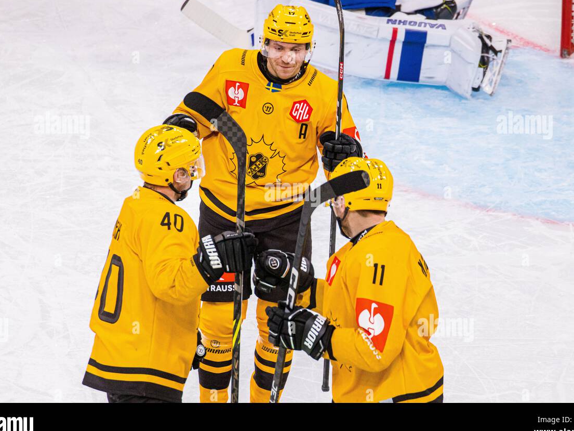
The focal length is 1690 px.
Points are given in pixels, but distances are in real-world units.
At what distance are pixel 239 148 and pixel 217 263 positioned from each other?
0.83 metres

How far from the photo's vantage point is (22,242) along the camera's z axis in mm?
8848

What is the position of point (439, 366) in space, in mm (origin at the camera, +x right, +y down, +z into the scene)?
(455, 452, 5049)

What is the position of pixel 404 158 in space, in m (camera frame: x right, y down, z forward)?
(0.74, -0.36, 10.69)

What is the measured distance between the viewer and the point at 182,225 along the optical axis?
5095 millimetres

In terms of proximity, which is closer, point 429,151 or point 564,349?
point 564,349

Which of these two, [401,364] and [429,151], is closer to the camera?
[401,364]

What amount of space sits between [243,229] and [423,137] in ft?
19.4

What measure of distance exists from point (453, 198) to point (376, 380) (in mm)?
5016

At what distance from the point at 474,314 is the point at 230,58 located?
206 cm

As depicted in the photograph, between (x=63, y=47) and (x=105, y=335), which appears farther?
(x=63, y=47)

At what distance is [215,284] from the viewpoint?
21.2 ft

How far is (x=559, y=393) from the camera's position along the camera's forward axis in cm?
696

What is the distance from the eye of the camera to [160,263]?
4892 millimetres

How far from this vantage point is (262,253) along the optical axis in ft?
17.9

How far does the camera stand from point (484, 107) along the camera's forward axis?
12.0m

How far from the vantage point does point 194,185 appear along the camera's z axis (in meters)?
10.1

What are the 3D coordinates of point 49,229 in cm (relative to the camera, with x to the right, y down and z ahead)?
(-128, 8, 909)

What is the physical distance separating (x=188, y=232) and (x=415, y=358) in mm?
810

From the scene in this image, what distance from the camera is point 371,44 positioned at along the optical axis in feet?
40.5

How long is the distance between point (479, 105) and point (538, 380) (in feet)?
16.9
